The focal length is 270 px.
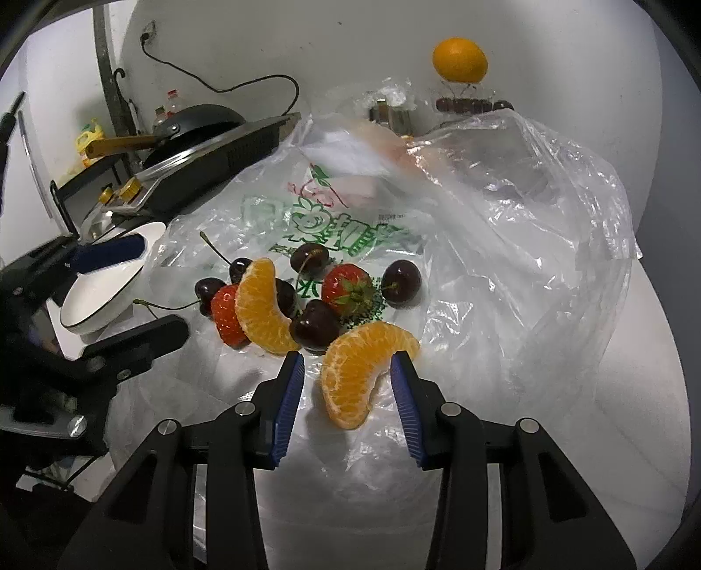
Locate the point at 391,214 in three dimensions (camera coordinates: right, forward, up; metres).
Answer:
(0.037, 0.217, 0.060)

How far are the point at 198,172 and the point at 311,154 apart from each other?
0.961 ft

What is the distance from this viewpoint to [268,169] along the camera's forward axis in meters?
0.216

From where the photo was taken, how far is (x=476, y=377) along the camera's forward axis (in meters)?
0.123

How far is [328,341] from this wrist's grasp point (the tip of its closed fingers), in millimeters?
22

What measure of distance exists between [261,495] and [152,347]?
8.5 cm

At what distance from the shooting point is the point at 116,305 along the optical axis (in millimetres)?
182

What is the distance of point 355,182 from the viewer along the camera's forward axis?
19.7cm

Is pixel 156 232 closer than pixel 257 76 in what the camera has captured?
Yes

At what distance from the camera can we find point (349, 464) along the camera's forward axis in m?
0.105

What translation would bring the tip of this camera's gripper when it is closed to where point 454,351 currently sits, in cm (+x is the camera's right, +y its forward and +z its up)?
(5.8, 0.7, 0.1)

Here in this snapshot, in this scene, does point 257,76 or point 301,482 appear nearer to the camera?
point 301,482

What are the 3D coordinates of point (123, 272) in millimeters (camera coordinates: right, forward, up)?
(-292, 263, 19)

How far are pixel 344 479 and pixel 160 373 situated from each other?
0.473 feet

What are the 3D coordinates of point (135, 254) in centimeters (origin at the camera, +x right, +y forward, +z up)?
(-14.8, 14.6, 2.3)

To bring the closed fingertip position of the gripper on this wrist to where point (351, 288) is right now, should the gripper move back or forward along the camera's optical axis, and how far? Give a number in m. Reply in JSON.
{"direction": "forward", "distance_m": 0.026}

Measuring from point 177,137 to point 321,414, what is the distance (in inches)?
23.56

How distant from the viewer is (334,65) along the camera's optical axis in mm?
473

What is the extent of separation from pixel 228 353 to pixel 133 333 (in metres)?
0.079

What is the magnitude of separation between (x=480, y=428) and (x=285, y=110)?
2.492ft

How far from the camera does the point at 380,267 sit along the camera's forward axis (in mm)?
202

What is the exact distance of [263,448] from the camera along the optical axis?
0.202ft

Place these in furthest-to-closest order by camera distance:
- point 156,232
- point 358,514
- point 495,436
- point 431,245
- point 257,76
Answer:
point 257,76 > point 156,232 > point 431,245 > point 358,514 > point 495,436

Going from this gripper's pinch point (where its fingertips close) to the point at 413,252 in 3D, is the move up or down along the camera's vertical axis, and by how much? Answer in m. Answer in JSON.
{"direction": "up", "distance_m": 0.063}

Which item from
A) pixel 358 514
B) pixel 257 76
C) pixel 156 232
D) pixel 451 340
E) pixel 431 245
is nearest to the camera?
pixel 358 514

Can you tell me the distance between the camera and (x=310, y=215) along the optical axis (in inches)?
10.01

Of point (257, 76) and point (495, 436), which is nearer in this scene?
point (495, 436)
